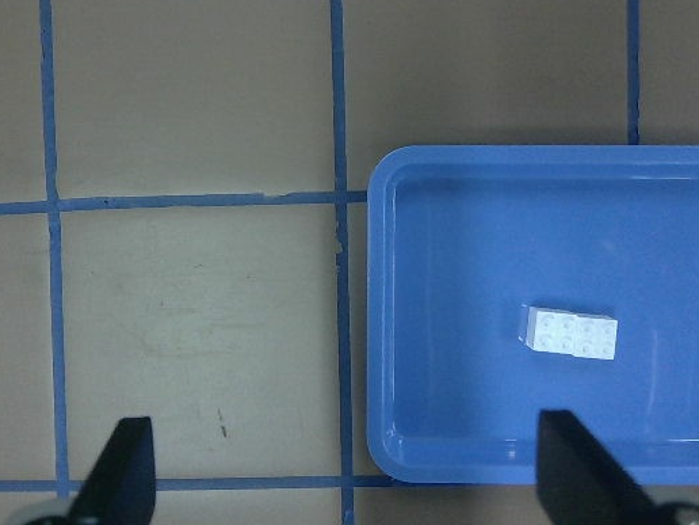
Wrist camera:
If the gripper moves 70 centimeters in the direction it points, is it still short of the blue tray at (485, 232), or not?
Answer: No
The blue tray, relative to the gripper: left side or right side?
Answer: right
